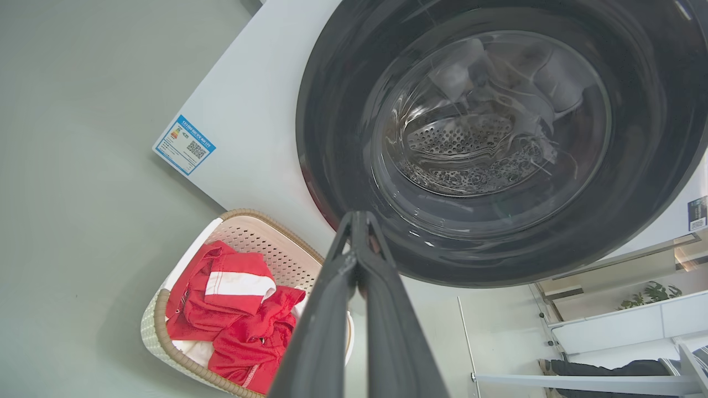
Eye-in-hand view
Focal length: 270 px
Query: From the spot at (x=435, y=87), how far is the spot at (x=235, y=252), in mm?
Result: 410 mm
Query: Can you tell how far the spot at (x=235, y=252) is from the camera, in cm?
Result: 47.1 cm
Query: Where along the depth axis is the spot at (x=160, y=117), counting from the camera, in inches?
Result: 21.1 in
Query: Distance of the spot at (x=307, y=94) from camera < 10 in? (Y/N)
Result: N
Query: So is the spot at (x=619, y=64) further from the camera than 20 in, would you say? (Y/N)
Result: N
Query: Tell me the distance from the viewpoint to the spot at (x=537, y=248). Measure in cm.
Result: 42.1 cm
